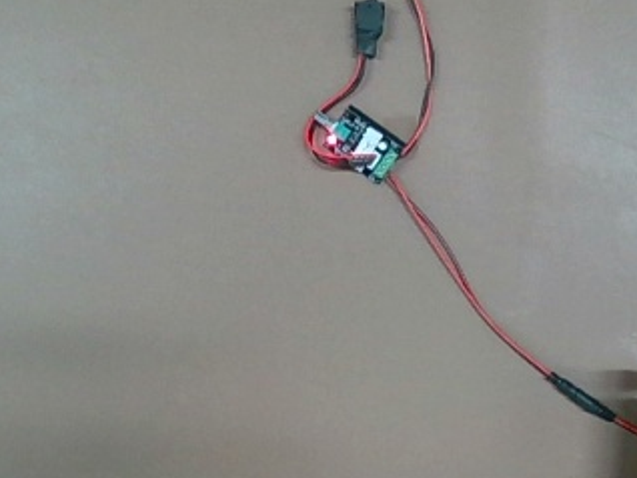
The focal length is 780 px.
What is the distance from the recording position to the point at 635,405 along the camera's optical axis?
0.556m

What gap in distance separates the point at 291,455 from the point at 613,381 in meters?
0.250

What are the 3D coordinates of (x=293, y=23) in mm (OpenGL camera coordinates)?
(-16, 150, -575)

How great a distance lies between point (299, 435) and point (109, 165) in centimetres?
24.0

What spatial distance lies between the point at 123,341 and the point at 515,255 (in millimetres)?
297

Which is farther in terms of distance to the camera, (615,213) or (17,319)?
(17,319)

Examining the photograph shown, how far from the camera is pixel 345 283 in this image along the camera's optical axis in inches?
22.59

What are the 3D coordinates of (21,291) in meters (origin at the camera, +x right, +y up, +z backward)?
(-0.216, -0.040, -0.593)

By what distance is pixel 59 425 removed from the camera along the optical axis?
0.592m

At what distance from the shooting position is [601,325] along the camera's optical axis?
21.97 inches

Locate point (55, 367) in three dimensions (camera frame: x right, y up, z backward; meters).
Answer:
(-0.194, -0.096, -0.591)

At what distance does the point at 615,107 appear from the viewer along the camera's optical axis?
0.556 m

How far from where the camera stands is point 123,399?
58.8 centimetres

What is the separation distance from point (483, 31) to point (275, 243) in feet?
0.696

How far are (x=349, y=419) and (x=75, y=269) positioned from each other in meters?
0.229

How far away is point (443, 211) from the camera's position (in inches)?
22.33

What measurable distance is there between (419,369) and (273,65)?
243 millimetres

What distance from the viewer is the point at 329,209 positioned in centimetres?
57.4

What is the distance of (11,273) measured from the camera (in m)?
0.593
